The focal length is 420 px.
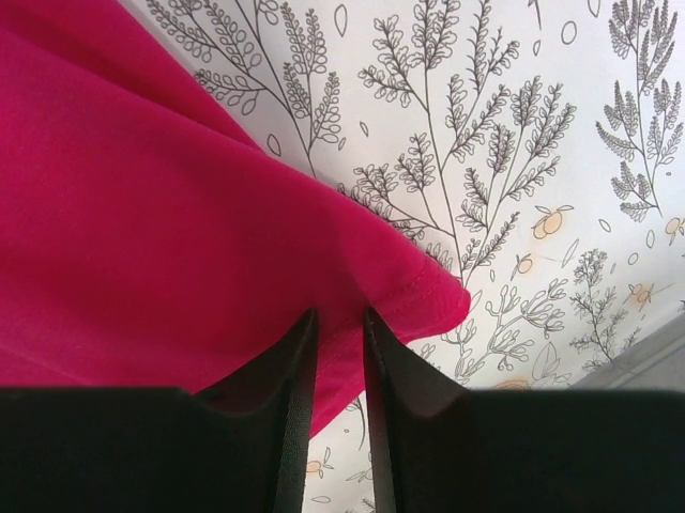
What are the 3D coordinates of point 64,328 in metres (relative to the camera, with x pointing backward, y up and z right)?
(-0.122, -0.020, -0.081)

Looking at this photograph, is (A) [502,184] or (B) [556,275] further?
(B) [556,275]

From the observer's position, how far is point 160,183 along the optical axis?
113mm

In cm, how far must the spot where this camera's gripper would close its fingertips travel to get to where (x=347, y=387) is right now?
3.8

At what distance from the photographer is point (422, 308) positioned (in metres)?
0.16

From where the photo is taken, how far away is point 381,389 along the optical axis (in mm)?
88

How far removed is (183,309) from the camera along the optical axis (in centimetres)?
13.2

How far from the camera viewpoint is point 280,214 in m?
0.12

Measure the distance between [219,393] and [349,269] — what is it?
7.2cm

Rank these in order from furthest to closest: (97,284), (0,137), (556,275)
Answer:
(556,275), (97,284), (0,137)

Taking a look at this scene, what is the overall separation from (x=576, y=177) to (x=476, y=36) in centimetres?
7.2

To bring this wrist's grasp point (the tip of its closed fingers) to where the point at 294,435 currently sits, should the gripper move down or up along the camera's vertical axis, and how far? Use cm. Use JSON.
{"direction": "down", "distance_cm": 2.0}

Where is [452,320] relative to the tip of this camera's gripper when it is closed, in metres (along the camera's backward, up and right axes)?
(-0.020, -0.005, 0.045)

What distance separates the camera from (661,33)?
14.1 cm

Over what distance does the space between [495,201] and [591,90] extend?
4.9 cm

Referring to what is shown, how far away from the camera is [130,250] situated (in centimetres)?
11.9

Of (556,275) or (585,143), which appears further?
(556,275)

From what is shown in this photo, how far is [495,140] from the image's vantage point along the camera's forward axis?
5.54 inches

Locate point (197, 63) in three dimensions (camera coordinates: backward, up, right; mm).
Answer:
(-104, 49, -36)

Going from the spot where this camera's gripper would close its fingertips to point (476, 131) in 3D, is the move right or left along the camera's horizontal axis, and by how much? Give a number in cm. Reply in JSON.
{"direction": "right", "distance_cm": 4.5}

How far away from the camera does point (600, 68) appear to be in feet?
0.46

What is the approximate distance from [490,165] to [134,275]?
12.0 cm

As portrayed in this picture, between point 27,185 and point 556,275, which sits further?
point 556,275

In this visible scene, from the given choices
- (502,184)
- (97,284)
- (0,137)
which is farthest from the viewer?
(502,184)

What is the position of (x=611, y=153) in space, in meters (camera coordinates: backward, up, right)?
(-0.160, 0.041, 0.103)

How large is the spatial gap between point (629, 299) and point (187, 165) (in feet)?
0.71
